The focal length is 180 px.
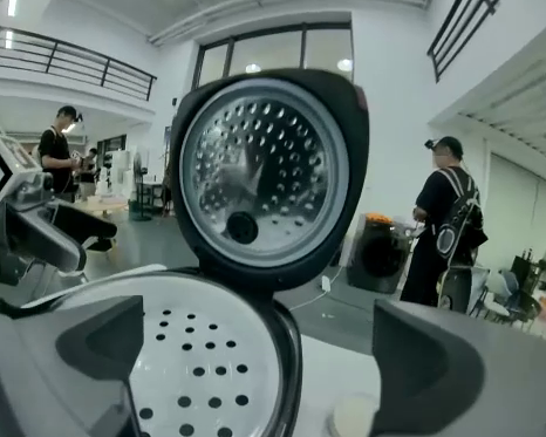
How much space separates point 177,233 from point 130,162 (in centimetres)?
272.0

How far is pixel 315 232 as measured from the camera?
0.19m

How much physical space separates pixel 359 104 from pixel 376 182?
2.77 m

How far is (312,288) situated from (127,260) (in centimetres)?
217.6

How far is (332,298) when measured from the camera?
1.74 meters

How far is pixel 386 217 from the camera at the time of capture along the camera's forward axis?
1919 millimetres

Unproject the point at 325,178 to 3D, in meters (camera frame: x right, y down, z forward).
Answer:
(0.054, -0.041, 0.178)

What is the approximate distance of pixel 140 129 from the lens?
3747mm

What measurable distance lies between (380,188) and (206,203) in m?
2.81

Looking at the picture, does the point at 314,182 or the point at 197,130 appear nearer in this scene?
the point at 314,182

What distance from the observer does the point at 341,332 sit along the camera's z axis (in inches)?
50.50

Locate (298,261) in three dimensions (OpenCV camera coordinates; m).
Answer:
(0.030, 0.051, 0.205)

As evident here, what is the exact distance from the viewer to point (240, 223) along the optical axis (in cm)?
23.1

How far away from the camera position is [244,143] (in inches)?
8.21

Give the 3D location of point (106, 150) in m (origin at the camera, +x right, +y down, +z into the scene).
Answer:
(-5.981, -2.489, 4.551)

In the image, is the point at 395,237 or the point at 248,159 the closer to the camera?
the point at 248,159

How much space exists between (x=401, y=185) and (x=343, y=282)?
1632 millimetres

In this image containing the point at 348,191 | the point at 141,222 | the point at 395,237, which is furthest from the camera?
the point at 141,222

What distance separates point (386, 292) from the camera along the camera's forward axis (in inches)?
75.28

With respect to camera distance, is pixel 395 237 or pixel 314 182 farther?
pixel 395 237

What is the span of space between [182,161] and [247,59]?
4.29 meters

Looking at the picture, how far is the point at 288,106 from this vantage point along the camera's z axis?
0.17m

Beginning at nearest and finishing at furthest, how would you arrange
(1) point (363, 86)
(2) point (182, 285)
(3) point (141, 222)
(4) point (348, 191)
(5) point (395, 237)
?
(4) point (348, 191) < (2) point (182, 285) < (5) point (395, 237) < (1) point (363, 86) < (3) point (141, 222)
